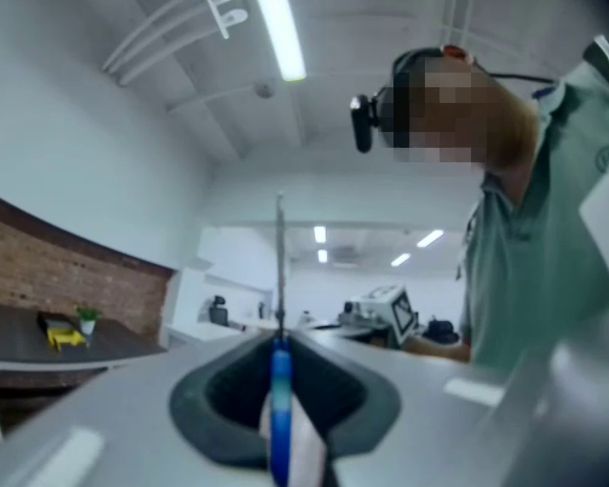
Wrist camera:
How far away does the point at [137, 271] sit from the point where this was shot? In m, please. 1.355 meters
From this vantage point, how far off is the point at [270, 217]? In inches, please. 78.0 inches
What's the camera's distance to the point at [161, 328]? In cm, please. 160.1 centimeters
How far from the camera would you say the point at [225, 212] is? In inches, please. 82.1 inches
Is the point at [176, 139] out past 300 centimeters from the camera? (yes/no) no
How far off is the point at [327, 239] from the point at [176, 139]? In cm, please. 376.4 centimeters
